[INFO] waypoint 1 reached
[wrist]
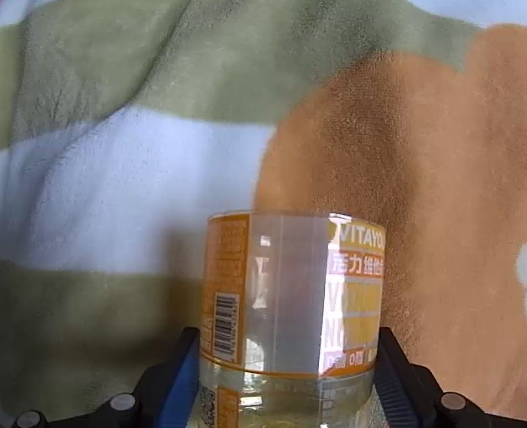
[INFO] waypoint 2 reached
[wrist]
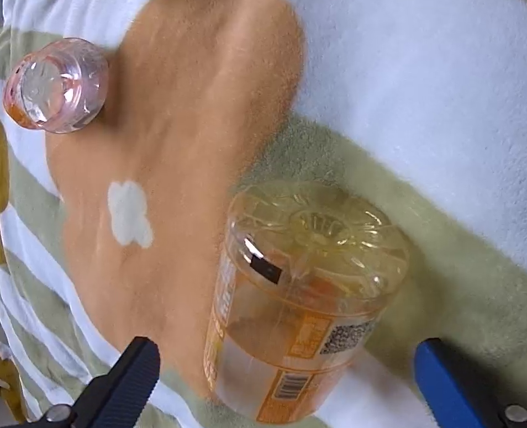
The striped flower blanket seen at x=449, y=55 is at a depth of 91 millimeters.
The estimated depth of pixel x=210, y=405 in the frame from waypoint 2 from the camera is 217 millimeters.
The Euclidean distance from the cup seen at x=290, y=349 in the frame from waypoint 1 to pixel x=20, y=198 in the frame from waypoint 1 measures 124 millimeters.
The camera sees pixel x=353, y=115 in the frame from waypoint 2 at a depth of 118 millimeters.
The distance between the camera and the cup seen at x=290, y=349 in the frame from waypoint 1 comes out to 79 millimeters.
